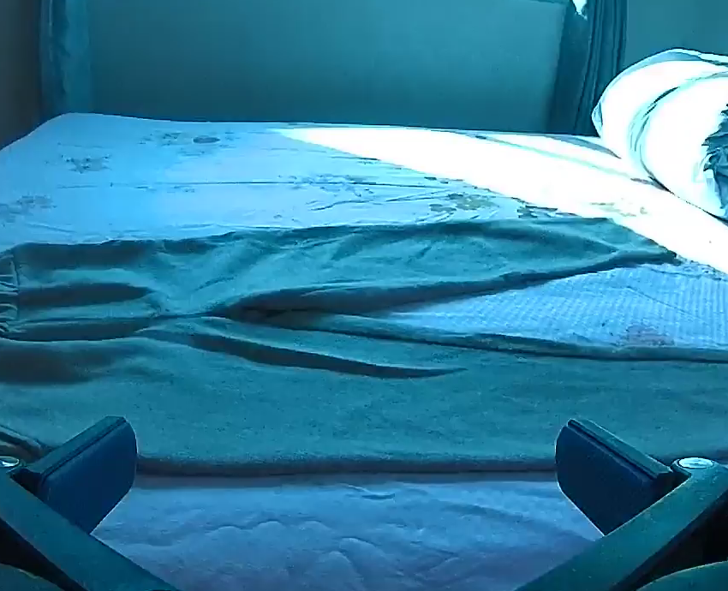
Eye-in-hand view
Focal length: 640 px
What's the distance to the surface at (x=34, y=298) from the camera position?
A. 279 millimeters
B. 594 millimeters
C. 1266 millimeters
B.
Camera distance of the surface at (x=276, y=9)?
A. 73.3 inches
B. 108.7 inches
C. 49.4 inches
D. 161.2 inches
A.
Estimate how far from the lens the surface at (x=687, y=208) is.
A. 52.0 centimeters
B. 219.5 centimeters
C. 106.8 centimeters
C.
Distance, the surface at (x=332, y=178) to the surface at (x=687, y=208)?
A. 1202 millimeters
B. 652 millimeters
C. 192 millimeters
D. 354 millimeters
B.
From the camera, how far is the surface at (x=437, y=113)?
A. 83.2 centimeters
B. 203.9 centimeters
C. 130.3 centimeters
B.
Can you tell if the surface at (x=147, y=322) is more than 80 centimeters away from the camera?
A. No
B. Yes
A.
